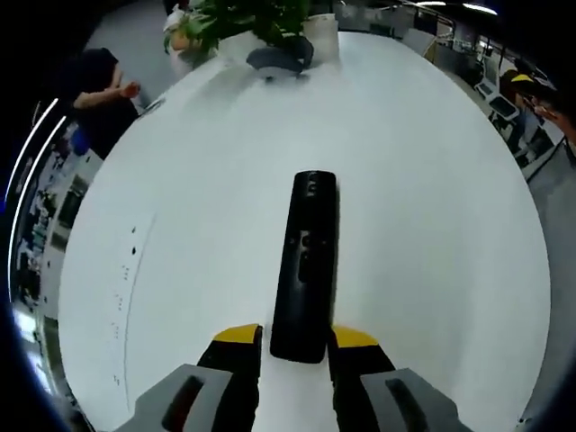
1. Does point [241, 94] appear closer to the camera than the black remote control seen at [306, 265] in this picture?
no
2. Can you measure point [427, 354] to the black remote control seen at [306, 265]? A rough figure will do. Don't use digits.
five inches
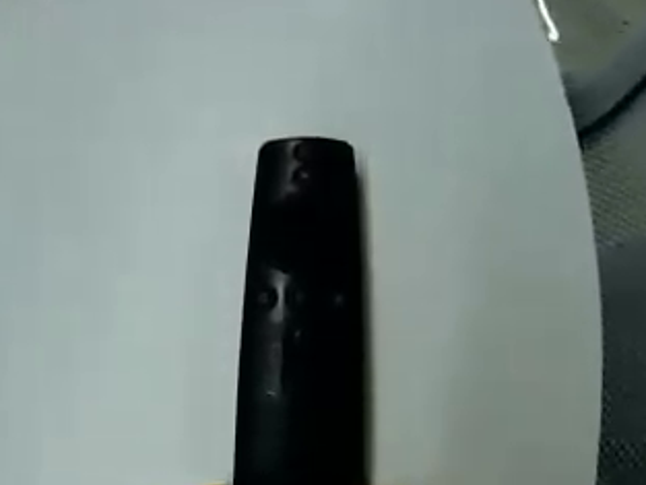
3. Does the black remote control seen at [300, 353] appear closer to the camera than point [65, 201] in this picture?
yes
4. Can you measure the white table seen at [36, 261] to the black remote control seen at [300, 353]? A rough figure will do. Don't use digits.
five inches
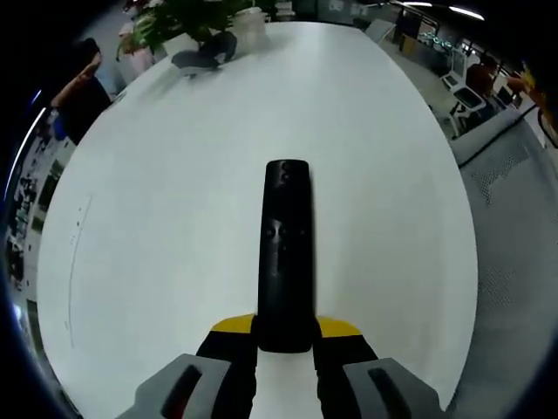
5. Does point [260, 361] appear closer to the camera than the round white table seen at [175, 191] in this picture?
yes
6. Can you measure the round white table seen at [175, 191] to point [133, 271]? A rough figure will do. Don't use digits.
four inches
